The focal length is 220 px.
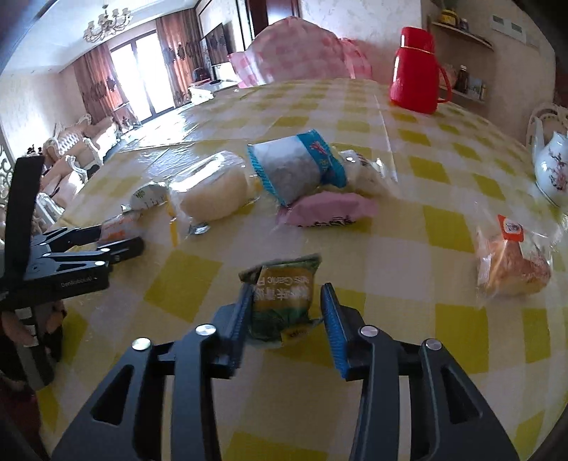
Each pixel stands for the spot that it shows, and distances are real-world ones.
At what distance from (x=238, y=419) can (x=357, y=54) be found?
4.868 ft

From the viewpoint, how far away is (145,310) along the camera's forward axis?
145 mm

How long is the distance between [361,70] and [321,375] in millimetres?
1393

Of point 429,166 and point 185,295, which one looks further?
point 429,166

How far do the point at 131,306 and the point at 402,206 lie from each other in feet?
0.894

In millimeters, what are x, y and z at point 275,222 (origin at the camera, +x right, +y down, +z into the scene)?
(-10, -12, 196)

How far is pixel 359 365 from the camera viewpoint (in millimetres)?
60

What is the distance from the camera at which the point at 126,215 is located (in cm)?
19.2

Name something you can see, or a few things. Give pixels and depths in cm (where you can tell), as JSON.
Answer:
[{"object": "white teapot", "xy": [550, 166]}, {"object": "pink packet", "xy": [327, 212], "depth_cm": 17.6}, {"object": "red thermos", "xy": [415, 71], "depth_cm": 34.3}, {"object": "wrapped bread roll", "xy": [511, 262]}, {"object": "green garlic-snack packet", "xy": [284, 301], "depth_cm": 10.2}]

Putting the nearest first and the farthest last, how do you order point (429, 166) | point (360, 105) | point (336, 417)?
point (336, 417) < point (429, 166) < point (360, 105)

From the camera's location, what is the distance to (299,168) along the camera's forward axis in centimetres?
18.7

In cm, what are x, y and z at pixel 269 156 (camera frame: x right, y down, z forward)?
(-1.5, -7.2, 18.9)

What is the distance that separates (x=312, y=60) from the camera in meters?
0.869

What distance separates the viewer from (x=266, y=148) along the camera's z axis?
0.641 feet

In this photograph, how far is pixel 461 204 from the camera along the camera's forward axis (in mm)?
193

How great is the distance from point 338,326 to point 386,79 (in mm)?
1368

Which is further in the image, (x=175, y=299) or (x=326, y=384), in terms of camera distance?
(x=175, y=299)

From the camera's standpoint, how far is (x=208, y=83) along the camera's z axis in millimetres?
3202
